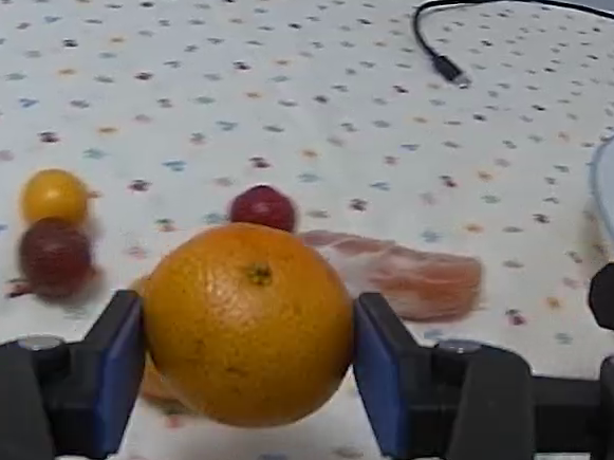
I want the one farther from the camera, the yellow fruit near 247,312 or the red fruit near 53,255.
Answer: It's the red fruit.
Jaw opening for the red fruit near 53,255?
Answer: roughly 0.9 inches
